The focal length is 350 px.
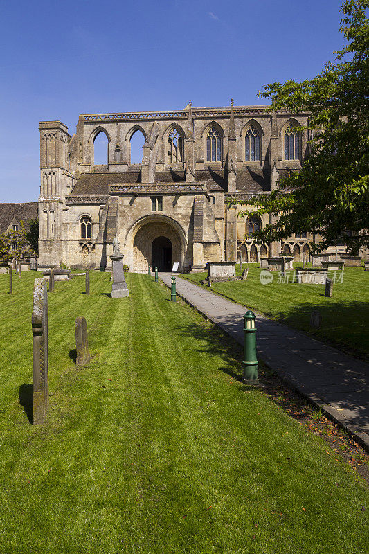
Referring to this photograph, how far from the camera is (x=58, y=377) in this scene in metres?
6.11

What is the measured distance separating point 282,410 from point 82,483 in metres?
2.80

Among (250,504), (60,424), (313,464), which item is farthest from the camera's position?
(60,424)

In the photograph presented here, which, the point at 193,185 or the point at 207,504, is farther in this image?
the point at 193,185

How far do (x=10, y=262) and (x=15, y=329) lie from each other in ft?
110

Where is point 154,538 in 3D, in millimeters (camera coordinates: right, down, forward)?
(-228, 2000, 2682)

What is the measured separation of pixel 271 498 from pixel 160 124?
41778mm

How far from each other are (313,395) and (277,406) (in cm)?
62

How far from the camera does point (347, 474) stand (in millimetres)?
3422

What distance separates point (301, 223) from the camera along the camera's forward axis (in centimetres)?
608

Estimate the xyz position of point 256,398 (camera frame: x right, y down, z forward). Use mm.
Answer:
(1061, 1791, 5164)

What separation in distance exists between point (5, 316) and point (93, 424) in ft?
27.6

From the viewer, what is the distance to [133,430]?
4262 millimetres

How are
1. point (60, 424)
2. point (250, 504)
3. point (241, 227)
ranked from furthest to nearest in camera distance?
point (241, 227) → point (60, 424) → point (250, 504)

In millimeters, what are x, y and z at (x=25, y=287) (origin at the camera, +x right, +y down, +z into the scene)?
(-8677, 585, 19094)

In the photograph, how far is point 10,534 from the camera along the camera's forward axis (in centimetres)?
276

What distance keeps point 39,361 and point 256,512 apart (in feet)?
9.94

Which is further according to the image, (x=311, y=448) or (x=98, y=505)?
(x=311, y=448)

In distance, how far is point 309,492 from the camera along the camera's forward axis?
3156 mm

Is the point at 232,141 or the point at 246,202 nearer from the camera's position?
the point at 246,202

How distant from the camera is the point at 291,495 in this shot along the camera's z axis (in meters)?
3.11

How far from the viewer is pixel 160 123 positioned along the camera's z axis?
40.0 metres

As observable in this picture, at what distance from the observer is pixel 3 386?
563 cm
